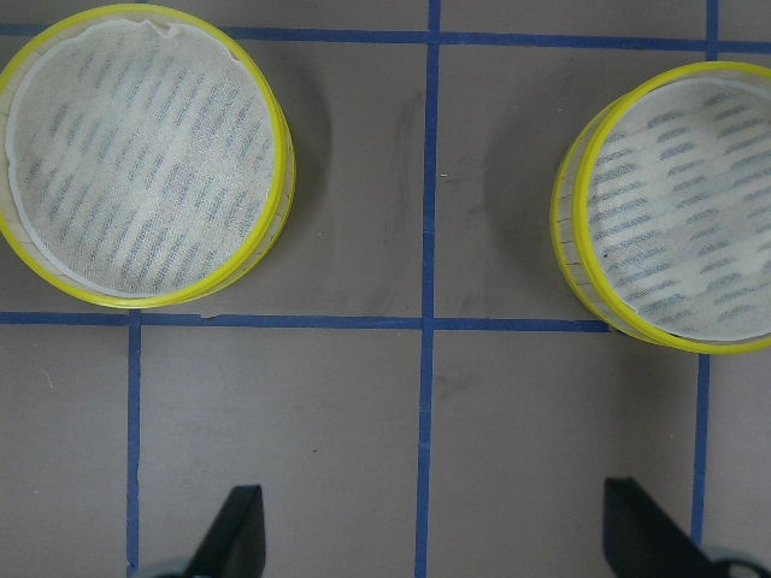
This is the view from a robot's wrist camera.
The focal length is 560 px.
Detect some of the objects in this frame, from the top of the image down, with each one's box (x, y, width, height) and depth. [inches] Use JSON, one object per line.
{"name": "yellow round basket", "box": [0, 4, 295, 304], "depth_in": 16.4}
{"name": "yellow round basket", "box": [551, 61, 220, 293], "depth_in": 17.9}

